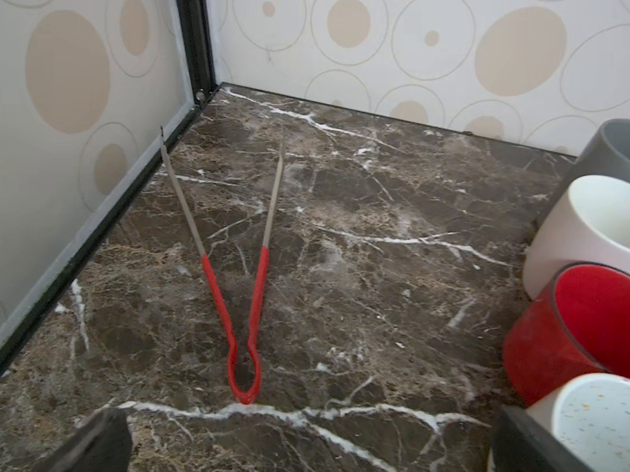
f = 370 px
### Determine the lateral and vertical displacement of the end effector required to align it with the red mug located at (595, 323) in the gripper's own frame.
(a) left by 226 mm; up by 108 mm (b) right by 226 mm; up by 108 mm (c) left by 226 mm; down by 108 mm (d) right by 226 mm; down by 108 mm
d

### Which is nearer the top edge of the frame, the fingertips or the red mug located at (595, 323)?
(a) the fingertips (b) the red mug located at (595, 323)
b

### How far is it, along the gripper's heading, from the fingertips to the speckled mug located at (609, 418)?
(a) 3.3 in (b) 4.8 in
a

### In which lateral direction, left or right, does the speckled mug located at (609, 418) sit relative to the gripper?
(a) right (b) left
a

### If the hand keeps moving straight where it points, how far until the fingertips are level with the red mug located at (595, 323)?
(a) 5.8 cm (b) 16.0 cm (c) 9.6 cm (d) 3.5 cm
b

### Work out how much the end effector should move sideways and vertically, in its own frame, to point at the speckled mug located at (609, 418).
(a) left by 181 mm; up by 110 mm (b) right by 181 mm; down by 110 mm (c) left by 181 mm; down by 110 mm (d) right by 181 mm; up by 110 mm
b

